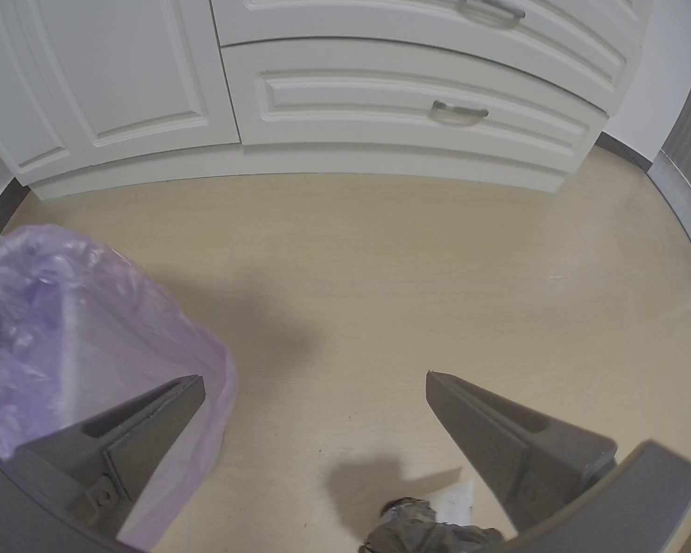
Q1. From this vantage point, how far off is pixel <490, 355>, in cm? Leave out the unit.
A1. 32

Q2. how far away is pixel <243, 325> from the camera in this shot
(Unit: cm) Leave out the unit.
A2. 31

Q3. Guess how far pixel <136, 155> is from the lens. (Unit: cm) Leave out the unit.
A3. 36

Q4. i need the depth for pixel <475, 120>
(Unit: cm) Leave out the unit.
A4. 37

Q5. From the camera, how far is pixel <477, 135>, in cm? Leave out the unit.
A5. 40

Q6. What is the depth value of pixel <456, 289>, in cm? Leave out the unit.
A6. 37

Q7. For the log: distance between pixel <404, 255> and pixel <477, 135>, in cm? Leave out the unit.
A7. 29

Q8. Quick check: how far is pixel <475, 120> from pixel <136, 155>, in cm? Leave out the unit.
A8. 69

